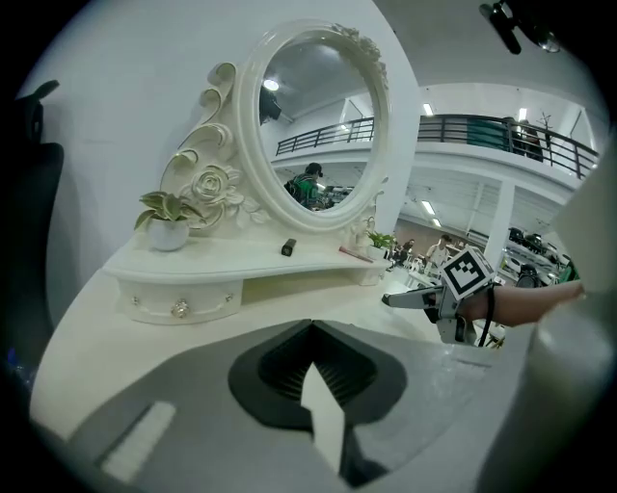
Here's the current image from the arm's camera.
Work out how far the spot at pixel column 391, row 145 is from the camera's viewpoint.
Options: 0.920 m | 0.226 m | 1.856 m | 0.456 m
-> 0.456 m
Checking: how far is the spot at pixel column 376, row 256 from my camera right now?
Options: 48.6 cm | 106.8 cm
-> 48.6 cm
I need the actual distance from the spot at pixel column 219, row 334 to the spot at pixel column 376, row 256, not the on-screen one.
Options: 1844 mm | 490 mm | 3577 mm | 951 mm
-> 490 mm
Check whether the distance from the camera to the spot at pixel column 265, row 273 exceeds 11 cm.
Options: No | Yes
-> Yes
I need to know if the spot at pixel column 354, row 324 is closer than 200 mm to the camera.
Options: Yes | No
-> No
